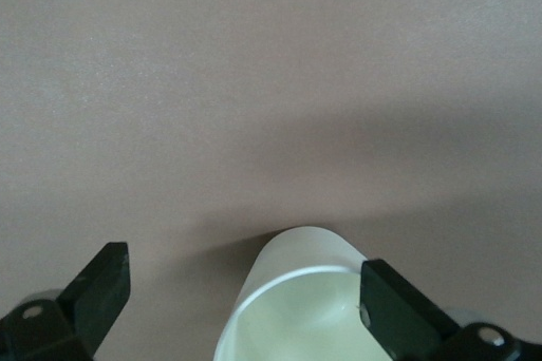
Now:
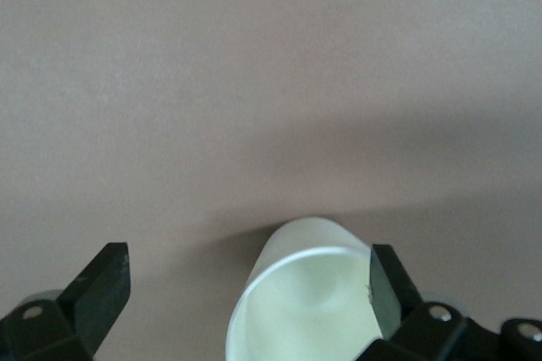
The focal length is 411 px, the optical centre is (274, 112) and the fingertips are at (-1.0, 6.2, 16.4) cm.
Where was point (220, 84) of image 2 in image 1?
[209, 83]
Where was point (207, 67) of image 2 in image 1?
[195, 64]
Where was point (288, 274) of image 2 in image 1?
[283, 293]
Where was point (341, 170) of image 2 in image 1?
[340, 175]
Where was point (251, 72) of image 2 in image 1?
[243, 70]
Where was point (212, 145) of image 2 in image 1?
[201, 148]
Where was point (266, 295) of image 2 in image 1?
[259, 315]
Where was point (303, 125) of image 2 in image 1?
[299, 126]
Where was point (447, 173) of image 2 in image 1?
[453, 178]
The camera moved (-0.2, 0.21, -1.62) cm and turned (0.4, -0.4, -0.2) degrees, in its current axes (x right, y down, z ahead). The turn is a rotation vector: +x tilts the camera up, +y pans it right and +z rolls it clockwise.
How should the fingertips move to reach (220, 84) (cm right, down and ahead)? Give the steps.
Same point in image 1: (209, 83)
Lens distortion: small
Corrected for the turn = (209, 83) rotated by (-0.4, 0.4, 0.2) degrees = (212, 86)
Parallax in x = 212 - 220 = -8 px, too small to triangulate
Depth ≈ 23.2 cm
Right of the camera = (x - centre x) * depth / focal length = (220 - 274) * 23.2 / 411 = -3.0 cm
Down from the camera = (y - centre y) * depth / focal length = (84 - 112) * 23.2 / 411 = -1.6 cm
Offset = (right, down, depth) - fingertips = (-3.0, -1.6, 23.2) - (-1.0, 6.2, 16.4) = (-2.0, -7.8, 6.8) cm
Would the fingertips close on that exact spot? no
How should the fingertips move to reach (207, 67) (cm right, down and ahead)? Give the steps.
Same point in image 1: (195, 64)
Lens distortion: small
Corrected for the turn = (195, 64) rotated by (-0.4, 0.4, 0.2) degrees = (198, 67)
Parallax in x = 198 - 207 = -9 px, too small to triangulate
Depth ≈ 23.2 cm
Right of the camera = (x - centre x) * depth / focal length = (207 - 274) * 23.2 / 411 = -3.8 cm
Down from the camera = (y - centre y) * depth / focal length = (67 - 112) * 23.2 / 411 = -2.5 cm
Offset = (right, down, depth) - fingertips = (-3.8, -2.5, 23.2) - (-1.0, 6.2, 16.4) = (-2.8, -8.7, 6.8) cm
Would the fingertips close on that exact spot? no
